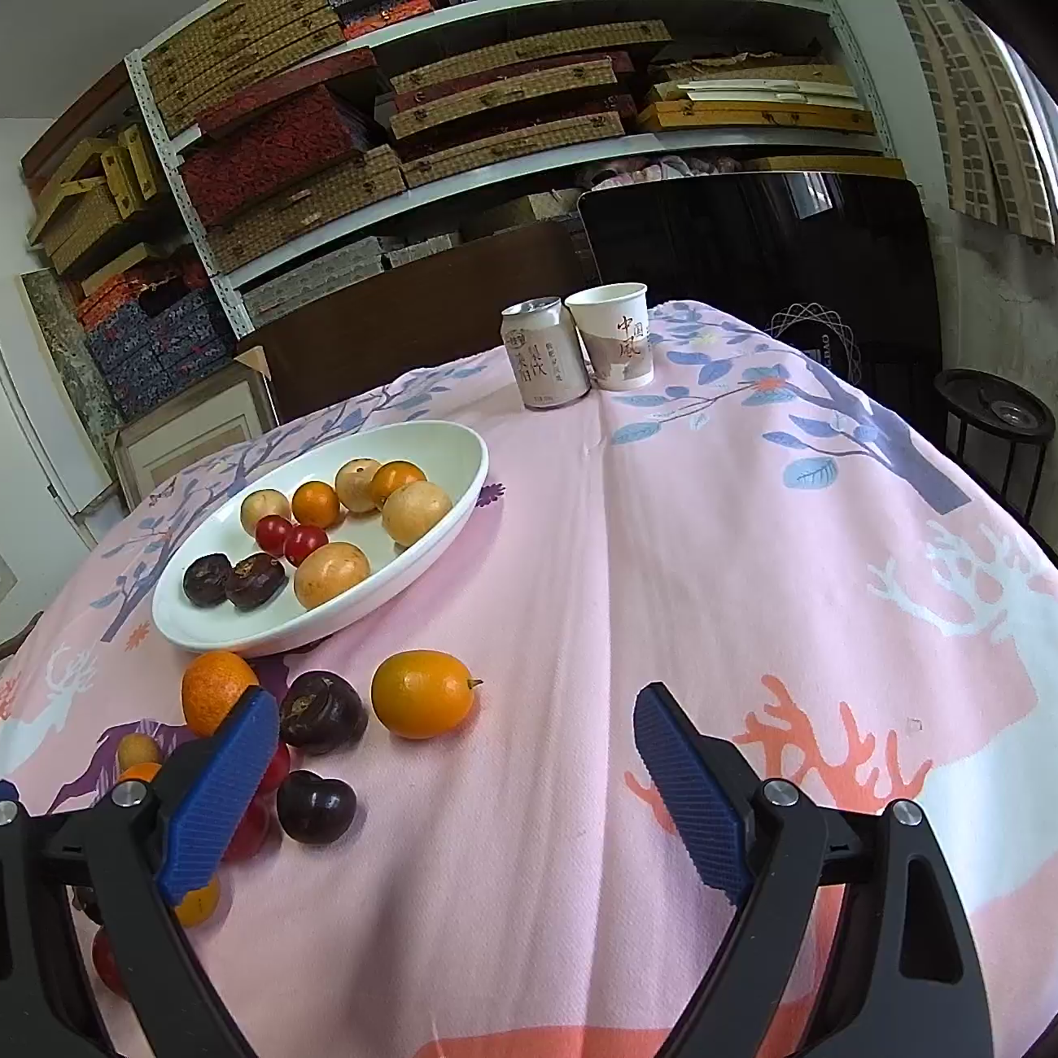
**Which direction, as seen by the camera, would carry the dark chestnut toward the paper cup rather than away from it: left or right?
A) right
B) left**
A

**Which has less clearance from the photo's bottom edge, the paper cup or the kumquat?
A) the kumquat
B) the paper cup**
A

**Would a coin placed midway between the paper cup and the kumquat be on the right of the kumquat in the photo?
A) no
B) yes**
B

